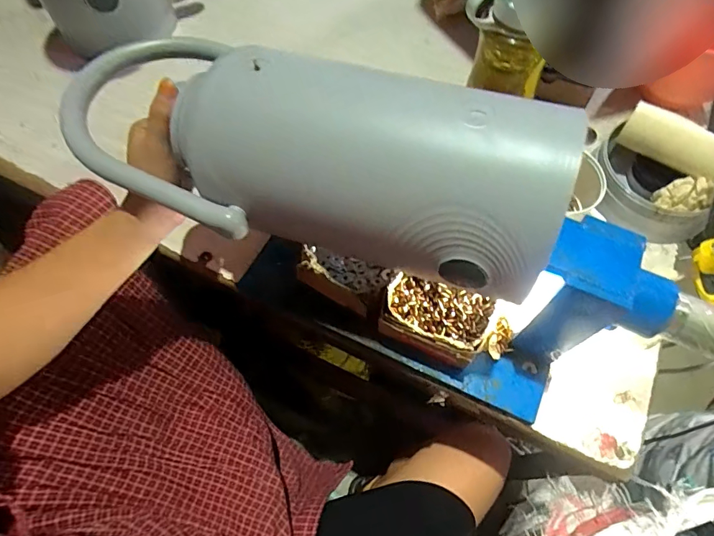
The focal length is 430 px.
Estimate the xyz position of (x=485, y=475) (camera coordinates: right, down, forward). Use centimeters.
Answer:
(16.9, 27.0, 55.3)

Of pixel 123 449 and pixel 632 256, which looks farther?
pixel 123 449

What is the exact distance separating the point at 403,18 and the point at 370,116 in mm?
587

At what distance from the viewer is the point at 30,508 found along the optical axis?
436 mm

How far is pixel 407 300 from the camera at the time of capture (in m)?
0.452

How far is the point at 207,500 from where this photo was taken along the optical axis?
51.9 centimetres

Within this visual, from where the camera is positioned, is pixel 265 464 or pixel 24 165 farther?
pixel 24 165

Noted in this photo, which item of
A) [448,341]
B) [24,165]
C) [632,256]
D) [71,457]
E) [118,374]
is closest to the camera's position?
[632,256]

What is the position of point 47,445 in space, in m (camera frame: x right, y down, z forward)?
(-0.300, 0.174, 0.457)

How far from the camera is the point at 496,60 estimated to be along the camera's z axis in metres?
0.502

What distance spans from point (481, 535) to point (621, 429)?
2.330 ft

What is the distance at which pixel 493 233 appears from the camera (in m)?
0.302

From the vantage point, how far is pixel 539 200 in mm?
284

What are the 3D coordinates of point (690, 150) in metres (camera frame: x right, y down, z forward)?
(0.400, -0.141, 0.483)

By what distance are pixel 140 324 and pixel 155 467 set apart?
6.32 inches

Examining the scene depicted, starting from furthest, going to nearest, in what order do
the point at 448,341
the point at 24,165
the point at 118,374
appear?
1. the point at 24,165
2. the point at 118,374
3. the point at 448,341

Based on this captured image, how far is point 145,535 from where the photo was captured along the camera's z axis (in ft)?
1.391

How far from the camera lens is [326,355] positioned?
100.2cm

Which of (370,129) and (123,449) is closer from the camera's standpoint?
(370,129)

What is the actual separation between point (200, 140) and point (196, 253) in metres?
0.195

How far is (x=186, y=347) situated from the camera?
568mm

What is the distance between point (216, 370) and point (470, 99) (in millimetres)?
464

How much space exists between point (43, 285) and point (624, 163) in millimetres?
694
